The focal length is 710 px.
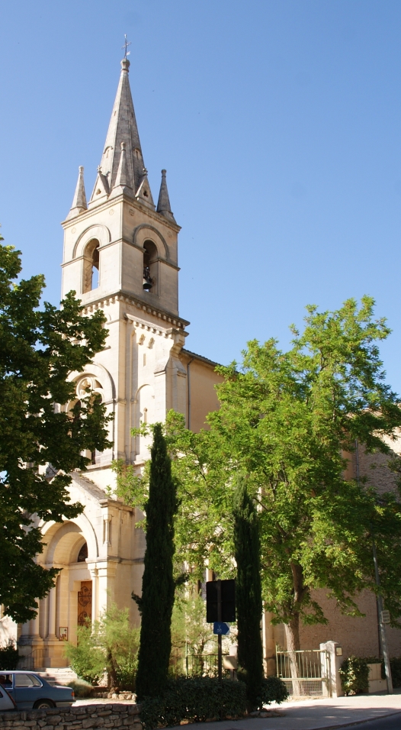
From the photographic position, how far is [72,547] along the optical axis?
28843mm

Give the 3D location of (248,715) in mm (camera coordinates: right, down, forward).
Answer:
(1106, 8068, 15914)

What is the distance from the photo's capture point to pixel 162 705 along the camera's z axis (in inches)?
558

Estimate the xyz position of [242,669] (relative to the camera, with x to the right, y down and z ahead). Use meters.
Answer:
(1.01, 7.30, 16.69)

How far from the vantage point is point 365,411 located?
2268 cm

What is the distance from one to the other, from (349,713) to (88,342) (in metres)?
10.6

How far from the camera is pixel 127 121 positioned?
121ft

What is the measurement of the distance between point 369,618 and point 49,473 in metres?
15.0

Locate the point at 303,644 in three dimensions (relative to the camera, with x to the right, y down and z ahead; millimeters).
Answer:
(3875, 10450, 26103)

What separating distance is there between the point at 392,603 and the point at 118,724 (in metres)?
11.0

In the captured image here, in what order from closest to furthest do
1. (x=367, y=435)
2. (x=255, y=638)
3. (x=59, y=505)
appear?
1. (x=59, y=505)
2. (x=255, y=638)
3. (x=367, y=435)

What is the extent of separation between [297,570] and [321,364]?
6566mm

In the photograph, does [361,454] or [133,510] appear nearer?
[133,510]

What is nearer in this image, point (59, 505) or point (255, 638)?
point (59, 505)

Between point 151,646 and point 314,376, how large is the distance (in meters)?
10.9

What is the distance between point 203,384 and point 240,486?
48.1 feet

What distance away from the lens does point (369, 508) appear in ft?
65.9

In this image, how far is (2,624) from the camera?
97.1ft

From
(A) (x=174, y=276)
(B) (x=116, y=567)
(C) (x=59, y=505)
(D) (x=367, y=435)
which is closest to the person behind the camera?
(C) (x=59, y=505)

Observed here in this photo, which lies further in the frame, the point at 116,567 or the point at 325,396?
the point at 116,567

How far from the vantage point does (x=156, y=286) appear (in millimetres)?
33241

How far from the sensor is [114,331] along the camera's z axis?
3007 cm

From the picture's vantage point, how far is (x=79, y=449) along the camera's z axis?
46.2 ft
